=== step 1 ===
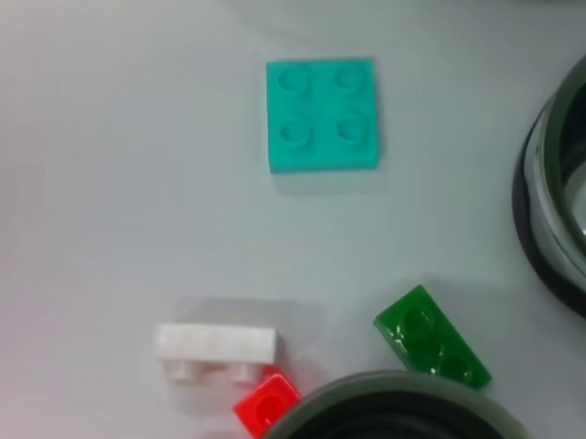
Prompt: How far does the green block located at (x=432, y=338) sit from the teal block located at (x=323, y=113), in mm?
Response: 71 millimeters

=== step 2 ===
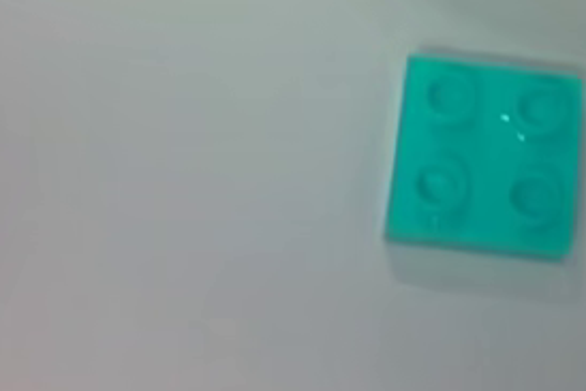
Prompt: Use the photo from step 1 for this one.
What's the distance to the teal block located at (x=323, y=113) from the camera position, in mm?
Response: 228 millimeters

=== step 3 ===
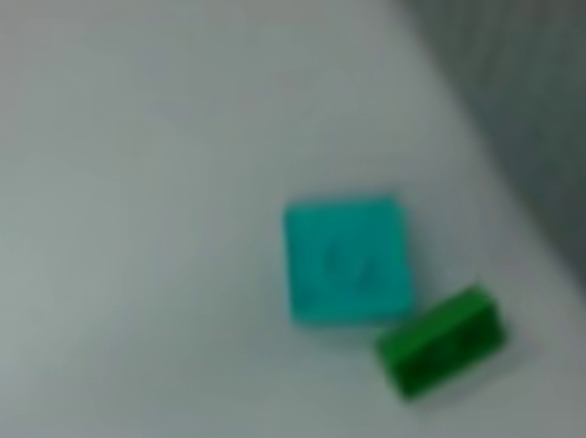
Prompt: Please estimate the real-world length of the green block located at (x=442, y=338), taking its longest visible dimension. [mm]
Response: 32 millimeters

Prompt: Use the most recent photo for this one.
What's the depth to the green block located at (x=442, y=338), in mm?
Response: 296 millimeters

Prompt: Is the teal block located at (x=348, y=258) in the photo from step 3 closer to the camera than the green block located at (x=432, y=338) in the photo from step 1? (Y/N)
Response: N

